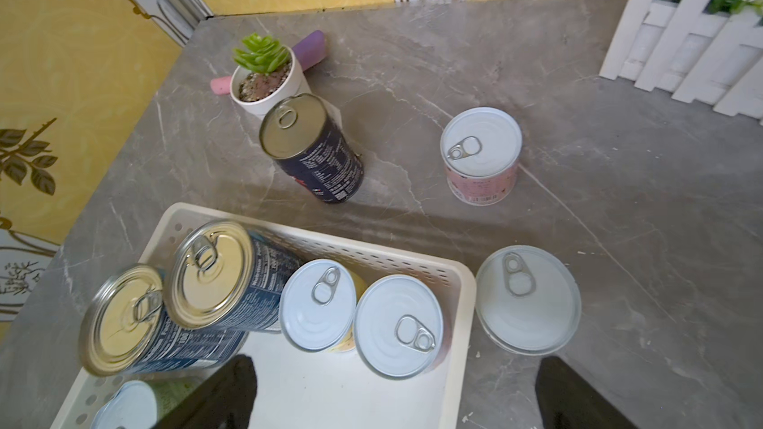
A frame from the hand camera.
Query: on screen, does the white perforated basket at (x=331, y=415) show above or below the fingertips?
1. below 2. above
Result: 1. below
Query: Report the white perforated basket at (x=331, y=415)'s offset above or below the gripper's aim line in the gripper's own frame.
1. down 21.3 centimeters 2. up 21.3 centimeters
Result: 1. down 21.3 centimeters
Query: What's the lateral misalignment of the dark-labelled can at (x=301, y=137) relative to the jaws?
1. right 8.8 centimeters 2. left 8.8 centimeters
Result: 2. left 8.8 centimeters
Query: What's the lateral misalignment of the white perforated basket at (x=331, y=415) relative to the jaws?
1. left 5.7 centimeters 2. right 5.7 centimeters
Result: 1. left 5.7 centimeters
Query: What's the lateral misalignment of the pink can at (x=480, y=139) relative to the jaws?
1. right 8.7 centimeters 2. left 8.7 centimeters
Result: 1. right 8.7 centimeters
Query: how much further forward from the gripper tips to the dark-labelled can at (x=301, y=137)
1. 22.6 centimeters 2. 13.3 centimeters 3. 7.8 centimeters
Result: 1. 22.6 centimeters
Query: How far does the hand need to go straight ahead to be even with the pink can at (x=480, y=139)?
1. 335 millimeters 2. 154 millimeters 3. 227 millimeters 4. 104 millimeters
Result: 3. 227 millimeters
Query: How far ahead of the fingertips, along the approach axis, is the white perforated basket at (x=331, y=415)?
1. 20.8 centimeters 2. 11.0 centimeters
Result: 2. 11.0 centimeters
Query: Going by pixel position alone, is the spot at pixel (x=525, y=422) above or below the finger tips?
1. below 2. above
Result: 1. below
